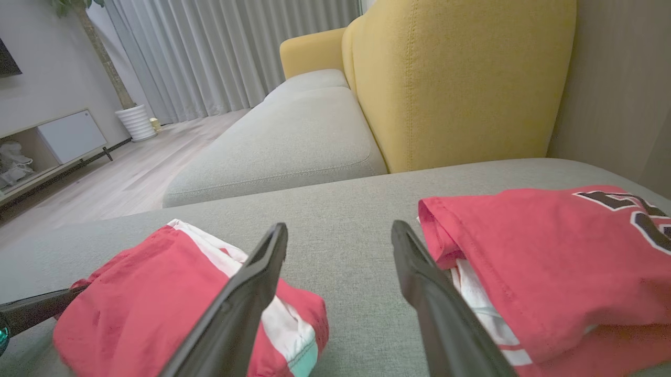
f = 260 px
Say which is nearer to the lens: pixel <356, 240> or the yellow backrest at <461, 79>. pixel <356, 240>
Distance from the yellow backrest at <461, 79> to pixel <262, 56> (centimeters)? 356.9
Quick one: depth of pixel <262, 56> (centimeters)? 331.4
